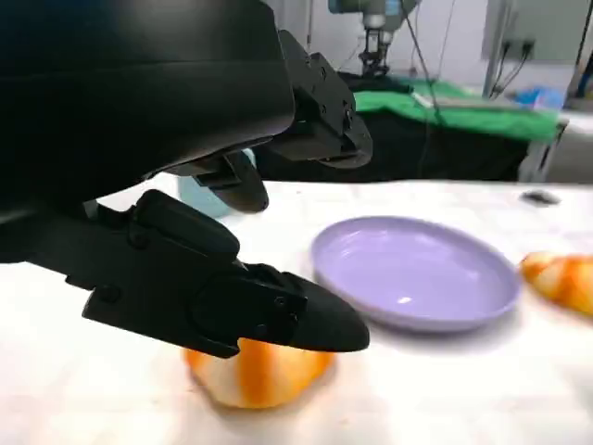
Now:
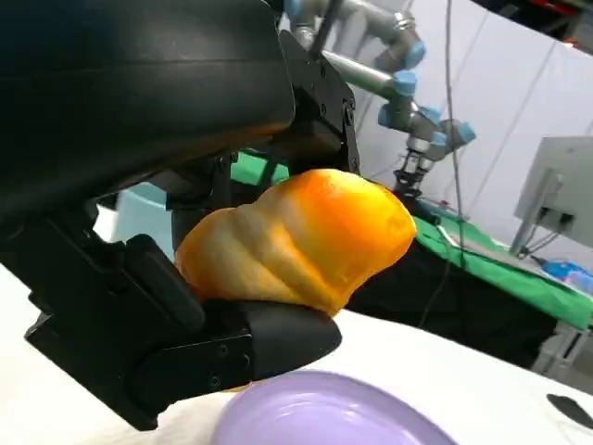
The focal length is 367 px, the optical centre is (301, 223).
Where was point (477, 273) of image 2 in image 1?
[454, 124]
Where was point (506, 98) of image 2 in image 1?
out of view
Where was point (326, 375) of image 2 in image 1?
[361, 219]
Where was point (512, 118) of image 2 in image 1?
out of view
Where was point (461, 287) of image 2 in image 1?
[444, 140]
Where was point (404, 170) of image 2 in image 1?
[367, 51]
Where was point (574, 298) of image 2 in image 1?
[540, 119]
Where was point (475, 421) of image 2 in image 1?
[468, 222]
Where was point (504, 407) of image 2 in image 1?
[488, 210]
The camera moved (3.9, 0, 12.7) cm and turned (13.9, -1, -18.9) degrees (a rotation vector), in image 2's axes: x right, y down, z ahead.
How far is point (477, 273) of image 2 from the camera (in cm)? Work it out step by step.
In image 1: (454, 124)
Lens distortion: small
Corrected for the turn = (454, 124) rotated by (-13.9, 1, 18.9) degrees = (468, 268)
Parallax in x = 468 − 477 = -9 px, too small to triangulate
Depth by eye ≈ 79.0 cm
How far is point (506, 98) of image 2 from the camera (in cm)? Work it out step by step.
In image 1: out of view, so can't triangulate
Depth by eye ≈ 182.6 cm
